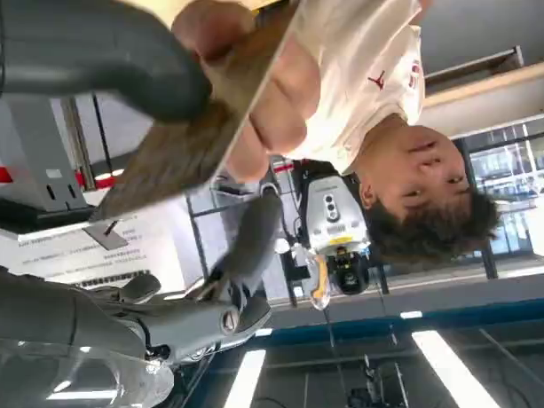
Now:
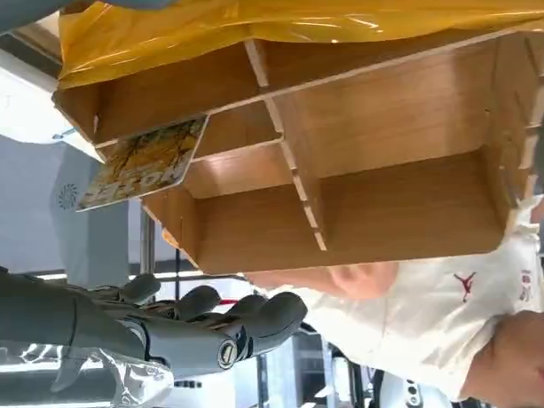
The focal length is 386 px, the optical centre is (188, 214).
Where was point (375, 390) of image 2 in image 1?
[302, 216]
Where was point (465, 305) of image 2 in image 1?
[372, 74]
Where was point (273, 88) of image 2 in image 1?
out of view
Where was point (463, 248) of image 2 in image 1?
out of view
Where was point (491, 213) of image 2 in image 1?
out of view
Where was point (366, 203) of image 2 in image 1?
out of view
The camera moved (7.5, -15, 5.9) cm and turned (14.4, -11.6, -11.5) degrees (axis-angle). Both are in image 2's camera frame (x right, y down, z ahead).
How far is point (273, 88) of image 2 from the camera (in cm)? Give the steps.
In image 1: out of view, so can't triangulate
Depth by eye: about 16.5 cm
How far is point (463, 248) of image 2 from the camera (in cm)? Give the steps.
In image 1: out of view, so can't triangulate
Depth by eye: about 21.8 cm
